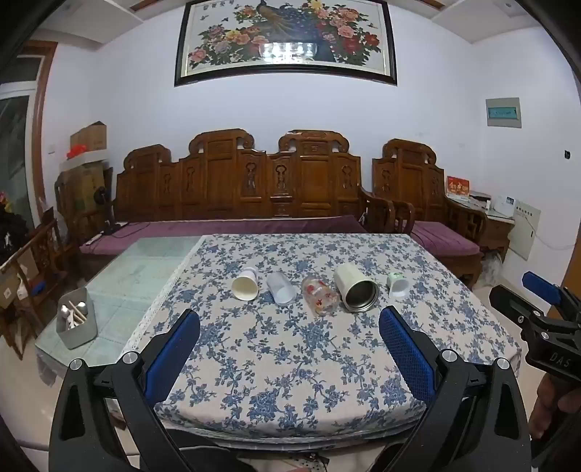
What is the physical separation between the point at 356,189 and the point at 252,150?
829mm

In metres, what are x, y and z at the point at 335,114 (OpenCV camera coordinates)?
(0.339, -0.992, 1.448)

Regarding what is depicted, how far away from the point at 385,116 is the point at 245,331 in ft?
5.829

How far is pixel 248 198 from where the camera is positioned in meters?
1.592

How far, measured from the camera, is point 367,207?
55.65 inches

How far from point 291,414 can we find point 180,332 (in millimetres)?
305

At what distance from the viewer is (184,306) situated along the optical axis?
0.526 m

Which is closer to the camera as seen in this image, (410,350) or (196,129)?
(410,350)

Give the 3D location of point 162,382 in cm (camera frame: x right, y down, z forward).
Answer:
(-5.1, 5.5, 6.7)

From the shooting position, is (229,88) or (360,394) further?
(229,88)

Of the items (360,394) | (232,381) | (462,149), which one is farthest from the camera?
(462,149)

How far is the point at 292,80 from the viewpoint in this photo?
1.343 meters

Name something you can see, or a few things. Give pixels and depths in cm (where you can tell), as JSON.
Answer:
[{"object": "frosted plastic cup", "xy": [280, 289], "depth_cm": 57.8}, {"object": "flowered tablecloth", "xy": [290, 356], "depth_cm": 40.5}, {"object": "matching chair", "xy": [435, 217], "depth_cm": 158.6}, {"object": "white paper cup", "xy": [246, 285], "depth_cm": 55.9}, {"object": "cream steel-lined tumbler", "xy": [355, 288]}, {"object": "small white cup", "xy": [397, 284], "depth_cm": 55.8}]

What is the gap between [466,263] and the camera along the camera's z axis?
44.25 inches

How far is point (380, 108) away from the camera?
141.0 centimetres

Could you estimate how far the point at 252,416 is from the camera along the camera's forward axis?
279 millimetres

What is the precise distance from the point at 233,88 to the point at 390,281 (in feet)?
5.516

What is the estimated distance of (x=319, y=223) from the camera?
146.7 cm
